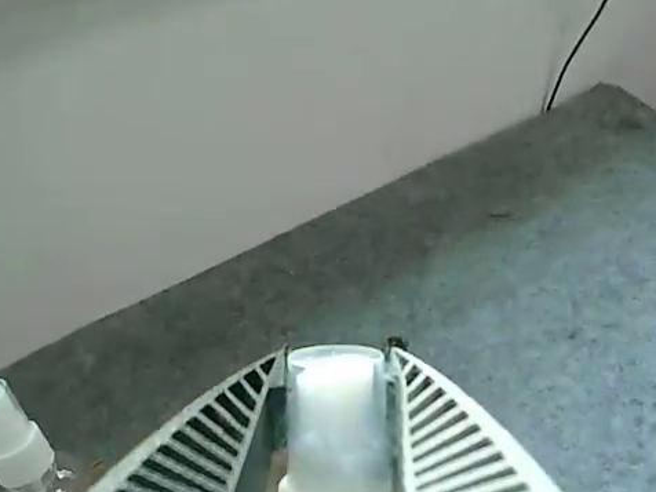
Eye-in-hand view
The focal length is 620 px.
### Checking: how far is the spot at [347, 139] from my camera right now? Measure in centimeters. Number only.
51.5

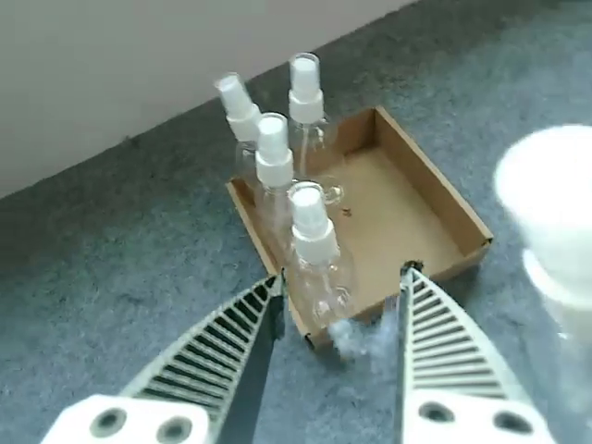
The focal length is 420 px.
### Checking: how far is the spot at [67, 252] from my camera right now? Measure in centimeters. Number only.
40.5

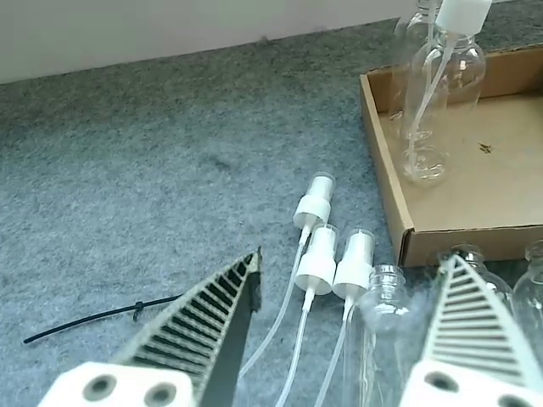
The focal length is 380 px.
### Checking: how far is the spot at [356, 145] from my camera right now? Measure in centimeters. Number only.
30.7

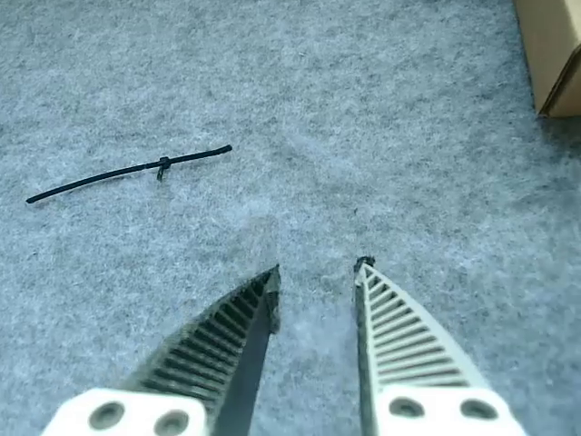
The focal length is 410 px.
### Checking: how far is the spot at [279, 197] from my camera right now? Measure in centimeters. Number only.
18.1

